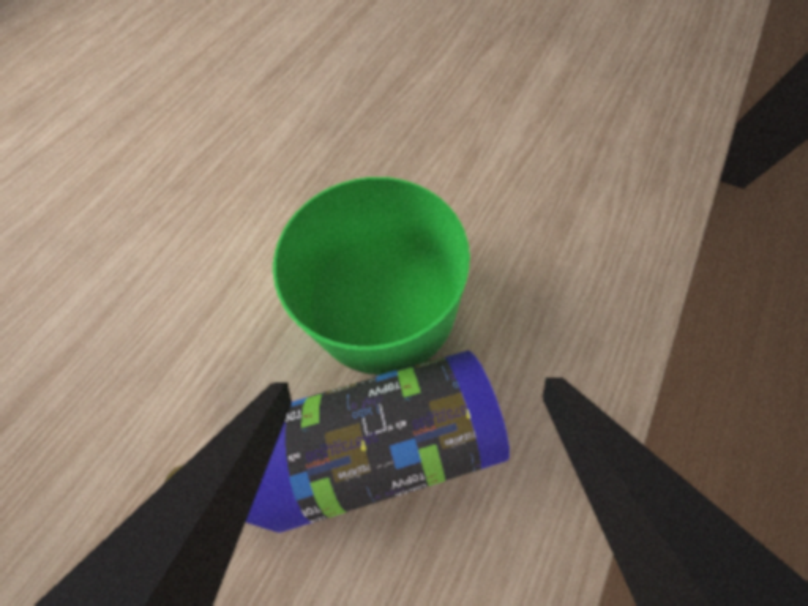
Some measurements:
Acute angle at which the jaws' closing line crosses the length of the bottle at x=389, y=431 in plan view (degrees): 15
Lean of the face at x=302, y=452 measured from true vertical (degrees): 87
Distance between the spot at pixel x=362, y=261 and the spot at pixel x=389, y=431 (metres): 0.136
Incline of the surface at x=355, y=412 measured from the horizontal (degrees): 23
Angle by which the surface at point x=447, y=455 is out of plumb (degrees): 53
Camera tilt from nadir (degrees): 23
